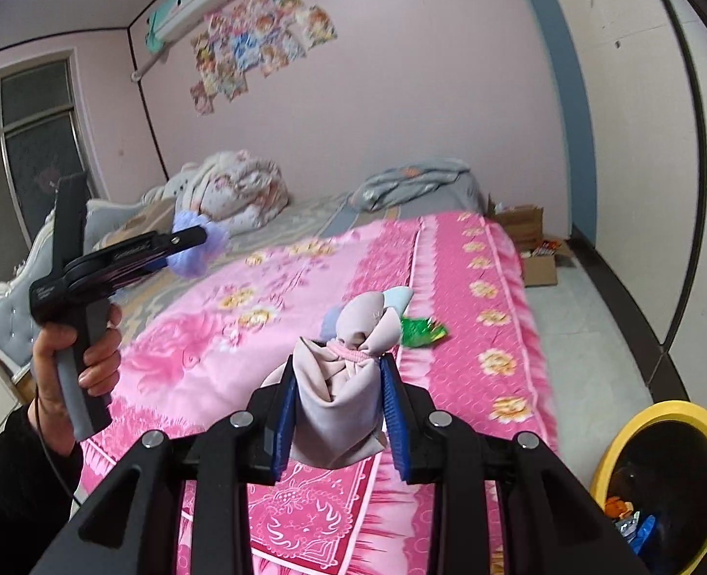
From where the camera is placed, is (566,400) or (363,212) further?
(363,212)

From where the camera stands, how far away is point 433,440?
0.072 m

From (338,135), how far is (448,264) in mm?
1415

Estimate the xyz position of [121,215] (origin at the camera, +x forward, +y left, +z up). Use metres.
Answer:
(1.682, 1.726, 0.536)

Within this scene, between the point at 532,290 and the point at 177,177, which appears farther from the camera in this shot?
the point at 177,177

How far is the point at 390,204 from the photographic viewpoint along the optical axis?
1.240 metres

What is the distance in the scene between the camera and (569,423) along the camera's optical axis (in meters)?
0.697

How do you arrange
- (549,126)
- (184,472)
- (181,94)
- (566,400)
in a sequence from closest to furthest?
(184,472)
(566,400)
(549,126)
(181,94)

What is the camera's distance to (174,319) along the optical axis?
26.73 inches

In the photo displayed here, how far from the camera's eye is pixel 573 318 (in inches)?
42.15

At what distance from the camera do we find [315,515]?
0.214m

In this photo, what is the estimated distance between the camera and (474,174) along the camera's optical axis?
1536mm

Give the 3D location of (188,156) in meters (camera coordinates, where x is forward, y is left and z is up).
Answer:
(2.030, 1.361, 1.086)

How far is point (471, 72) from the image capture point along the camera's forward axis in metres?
1.219

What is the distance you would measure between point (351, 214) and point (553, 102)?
1336 mm

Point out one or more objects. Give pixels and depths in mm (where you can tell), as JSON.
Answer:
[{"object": "green wrapper", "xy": [421, 331], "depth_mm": 384}, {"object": "yellow-rimmed bin", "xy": [608, 462]}]

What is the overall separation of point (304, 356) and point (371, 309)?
34mm

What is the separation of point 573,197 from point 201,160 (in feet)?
8.647
